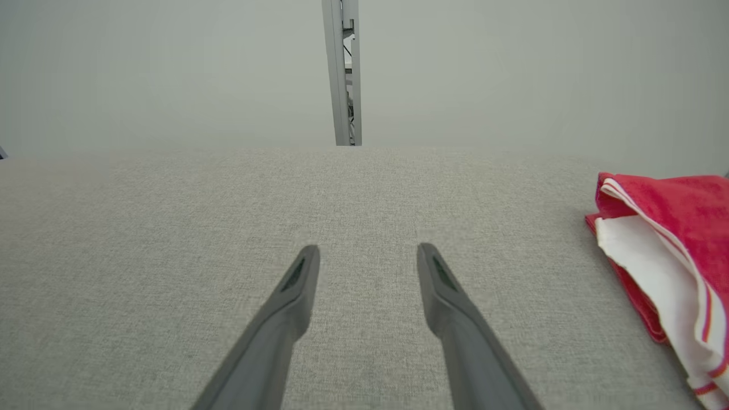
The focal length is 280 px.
Q1. is the point at <586, 367> nearer to camera compared to the point at <479, 142>
Return a boolean.
A1. True

Q2. Identify the one closer to the camera: the point at <591, 34> or the point at <181, 256>.
A2. The point at <181, 256>.

Q3. Camera distance of the point at <100, 279>?
A3. 0.200 meters.

Q4. Estimate the distance between the camera and the point at <48, 196>.
A4. 0.308 meters.

Q5. What's the range from the camera to the point at <639, 210>?
A5. 0.192 meters.

Q6. What's the length of the vector from the point at <181, 256> to the point at <479, 142>?
A6. 0.605 meters.

